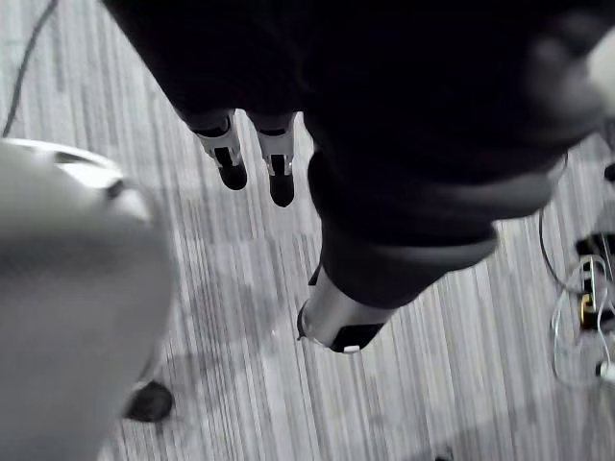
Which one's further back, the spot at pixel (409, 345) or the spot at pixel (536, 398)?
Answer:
The spot at pixel (536, 398)
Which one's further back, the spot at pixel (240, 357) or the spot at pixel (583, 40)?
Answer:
The spot at pixel (240, 357)
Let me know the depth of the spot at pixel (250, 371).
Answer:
23.4 inches
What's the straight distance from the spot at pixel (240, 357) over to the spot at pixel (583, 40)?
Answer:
25.1 inches
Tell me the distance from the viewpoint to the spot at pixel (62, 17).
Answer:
19.5 inches
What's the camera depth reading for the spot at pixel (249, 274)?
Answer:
23.5 inches
